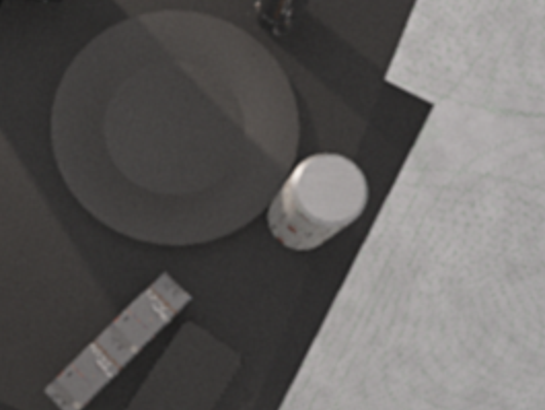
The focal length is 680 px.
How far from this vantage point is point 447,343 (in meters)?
1.648

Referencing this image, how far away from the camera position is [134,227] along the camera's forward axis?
0.690 metres

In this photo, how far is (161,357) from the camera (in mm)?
670

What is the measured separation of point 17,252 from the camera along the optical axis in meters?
0.674

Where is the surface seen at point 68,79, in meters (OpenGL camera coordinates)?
(-0.219, 0.137, -0.714)

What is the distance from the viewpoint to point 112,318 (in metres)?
0.677

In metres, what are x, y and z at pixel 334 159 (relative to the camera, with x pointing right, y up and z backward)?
(0.051, 0.040, -0.628)

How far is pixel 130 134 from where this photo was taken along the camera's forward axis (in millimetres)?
722

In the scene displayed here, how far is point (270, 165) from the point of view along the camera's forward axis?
733 millimetres

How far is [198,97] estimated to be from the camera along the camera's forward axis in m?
0.746

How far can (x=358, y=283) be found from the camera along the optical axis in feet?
5.393
